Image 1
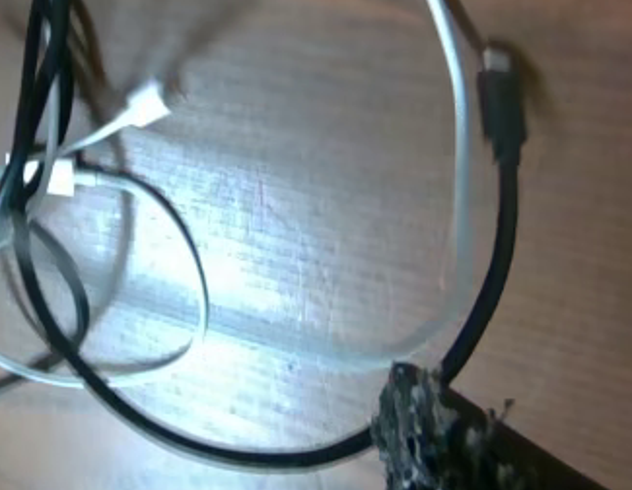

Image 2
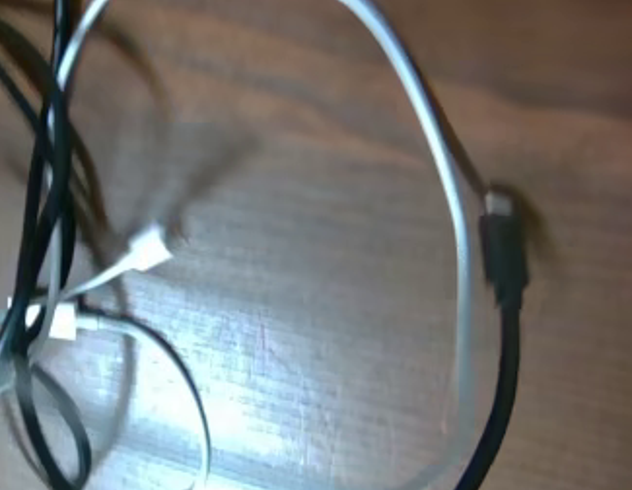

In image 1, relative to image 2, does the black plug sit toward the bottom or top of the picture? top
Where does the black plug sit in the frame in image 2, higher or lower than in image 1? lower
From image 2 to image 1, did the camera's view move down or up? down
